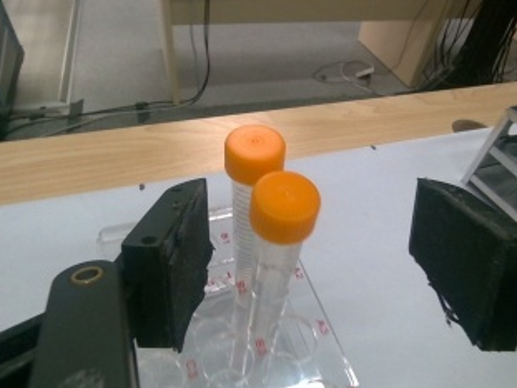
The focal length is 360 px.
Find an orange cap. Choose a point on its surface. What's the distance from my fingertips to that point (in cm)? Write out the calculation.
Where the fingertips would meet: at (306, 206), depth ≈ 11.2 cm
Orange cap: at (285, 205), depth ≈ 10.3 cm
Forward = object depth - fingertip depth = 10.3 - 11.2 = -0.9 cm
Right of the fingertips ≈ -0.7 cm
Down from the fingertips ≈ 0.0 cm
Distance = √(forward² + right² + down²) = √((-0.9)² + (-0.7)² + 0.0²) = 1.1 cm
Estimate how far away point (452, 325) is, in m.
0.214
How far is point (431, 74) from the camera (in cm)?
171.3
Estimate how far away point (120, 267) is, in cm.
7.1
